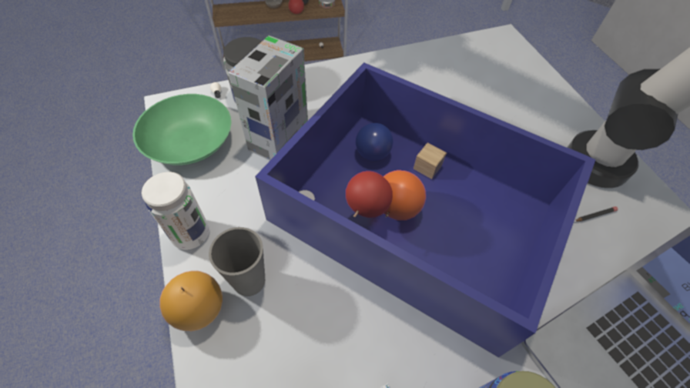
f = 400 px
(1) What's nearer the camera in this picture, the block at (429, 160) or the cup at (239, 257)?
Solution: The cup.
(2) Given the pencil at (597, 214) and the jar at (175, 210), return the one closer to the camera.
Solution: The jar.
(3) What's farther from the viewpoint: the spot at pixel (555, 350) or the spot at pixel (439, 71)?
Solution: The spot at pixel (439, 71).
